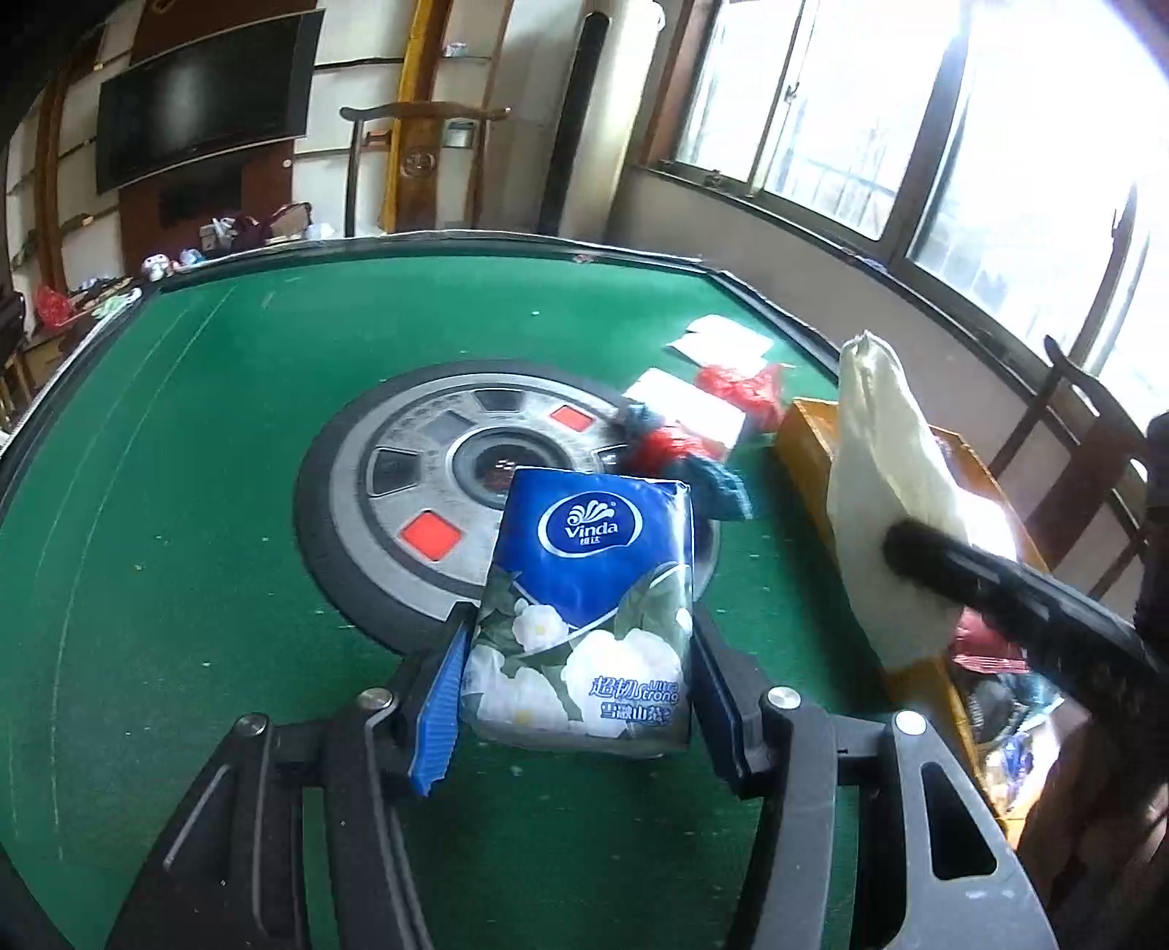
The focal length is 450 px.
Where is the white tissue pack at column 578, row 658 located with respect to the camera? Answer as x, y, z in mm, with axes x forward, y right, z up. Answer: [101, -1, -37]
